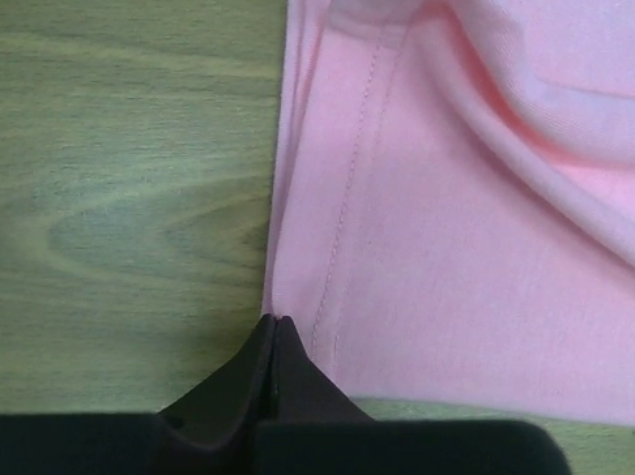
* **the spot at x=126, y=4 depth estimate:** 14.6 cm
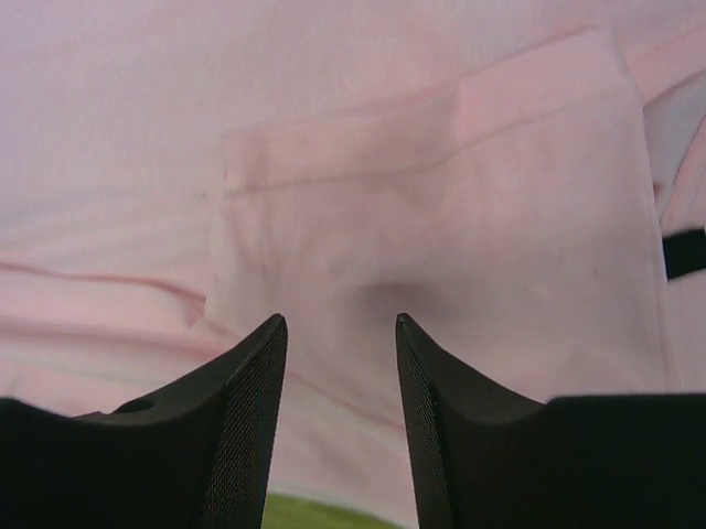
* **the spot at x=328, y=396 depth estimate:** 20.0 cm
